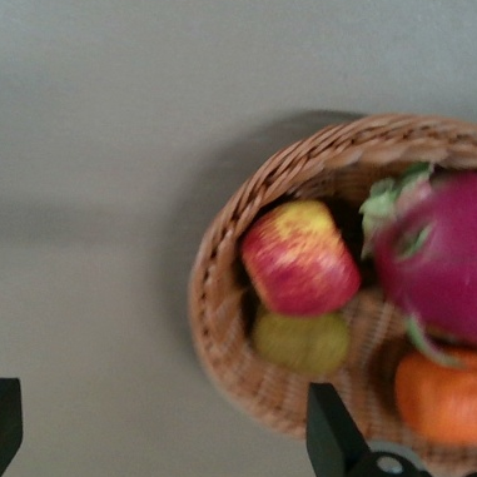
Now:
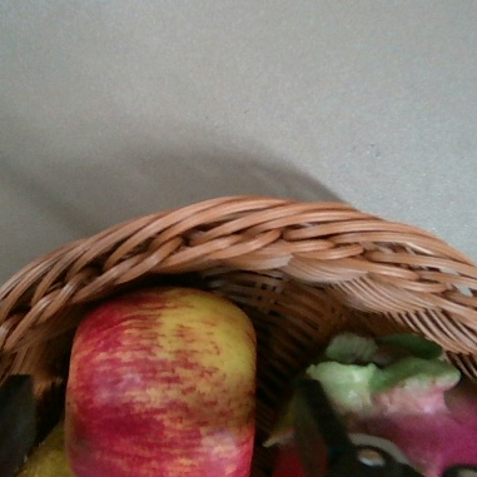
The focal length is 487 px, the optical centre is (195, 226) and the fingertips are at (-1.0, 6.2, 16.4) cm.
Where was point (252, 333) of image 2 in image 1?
[323, 207]
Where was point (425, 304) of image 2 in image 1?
[404, 147]
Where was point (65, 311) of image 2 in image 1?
[233, 245]
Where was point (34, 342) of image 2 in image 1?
[226, 266]
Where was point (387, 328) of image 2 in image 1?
[400, 167]
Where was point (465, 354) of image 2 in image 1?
[443, 159]
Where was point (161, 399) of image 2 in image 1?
[293, 256]
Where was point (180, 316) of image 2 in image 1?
[283, 218]
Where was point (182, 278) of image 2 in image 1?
[278, 201]
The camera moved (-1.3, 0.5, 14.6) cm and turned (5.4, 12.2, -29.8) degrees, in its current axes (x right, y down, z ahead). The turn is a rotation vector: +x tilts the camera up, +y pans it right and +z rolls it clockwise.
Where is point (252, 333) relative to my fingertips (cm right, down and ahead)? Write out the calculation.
In image 1: (323, 207)
Lens distortion: small
Corrected for the turn = (323, 207) rotated by (-5.4, -12.2, 29.8) degrees = (203, 289)
Shift in x = 203 - 252 = -49 px
Pixels from centre = 203 - 195 = 8 px
Depth = (focal length * move right - pixels from centre * move ahead) / shift = (487 * (-1.3) - 8 * 14.6) / (-49) = (-633.1 - 116.8) / (-49) = -749.9 / (-49) = 15.3 cm
Right of the camera = (x - centre x) * depth / focal length = (252 - 195) * 15.3 / 487 = 1.8 cm
Down from the camera = (y - centre y) * depth / focal length = (333 - 226) * 15.3 / 487 = 3.4 cm
Offset = (right, down, depth) - fingertips = (1.8, 3.4, 15.3) - (-1.0, 6.2, 16.4) = (2.8, -2.8, -1.1) cm
Between the fingers? no
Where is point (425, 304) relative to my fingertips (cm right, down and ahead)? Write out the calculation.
In image 1: (404, 147)
Lens distortion: small
Corrected for the turn = (404, 147) rotated by (-5.4, -12.2, 29.8) degrees = (293, 276)
Shift in x = 293 - 425 = -132 px
Pixels from centre = 293 - 195 = 98 px
Depth = (focal length * move right - pixels from centre * move ahead) / shift = (487 * (-1.3) - 98 * 14.6) / (-132) = (-633.1 - 1430.8) / (-132) = -2063.9 / (-132) = 15.6 cm
Right of the camera = (x - centre x) * depth / focal length = (425 - 195) * 15.6 / 487 = 7.4 cm
Down from the camera = (y - centre y) * depth / focal length = (304 - 226) * 15.6 / 487 = 2.5 cm
Offset = (right, down, depth) - fingertips = (7.4, 2.5, 15.6) - (-1.0, 6.2, 16.4) = (8.4, -3.7, -0.8) cm
Between the fingers? no
